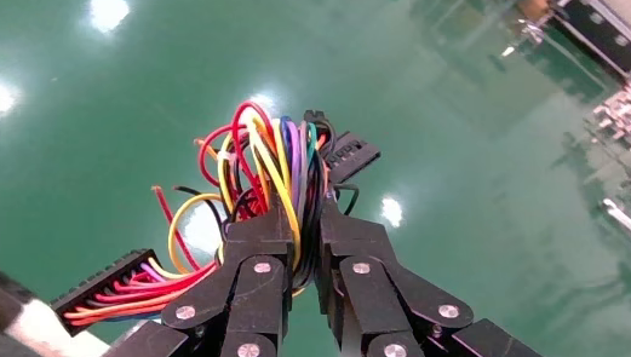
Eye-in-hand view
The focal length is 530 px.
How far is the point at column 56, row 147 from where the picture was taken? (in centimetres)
152.2 cm

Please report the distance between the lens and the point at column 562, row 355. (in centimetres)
265.0 cm

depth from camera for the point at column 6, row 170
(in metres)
1.372 m

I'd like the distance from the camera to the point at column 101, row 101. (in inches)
68.8 in

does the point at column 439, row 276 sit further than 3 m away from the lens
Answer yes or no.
no

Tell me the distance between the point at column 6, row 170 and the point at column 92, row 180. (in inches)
9.4 in

